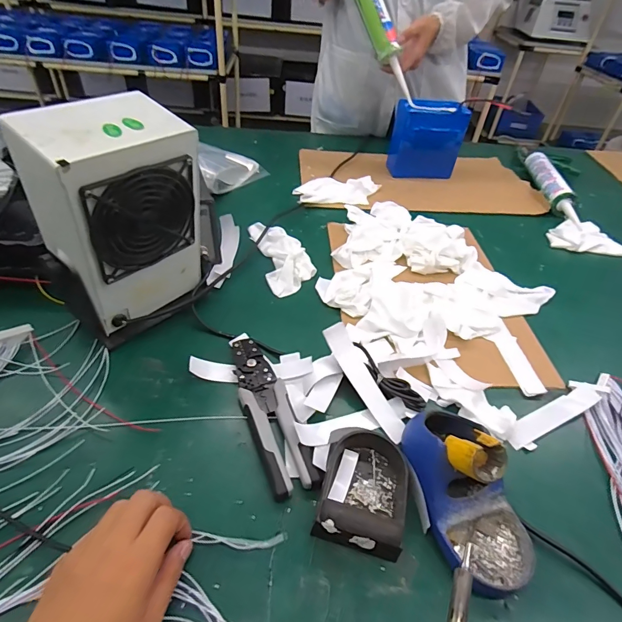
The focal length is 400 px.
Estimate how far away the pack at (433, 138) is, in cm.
88.1
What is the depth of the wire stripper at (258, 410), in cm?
43.5
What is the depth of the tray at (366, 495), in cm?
37.2
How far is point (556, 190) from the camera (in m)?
0.840
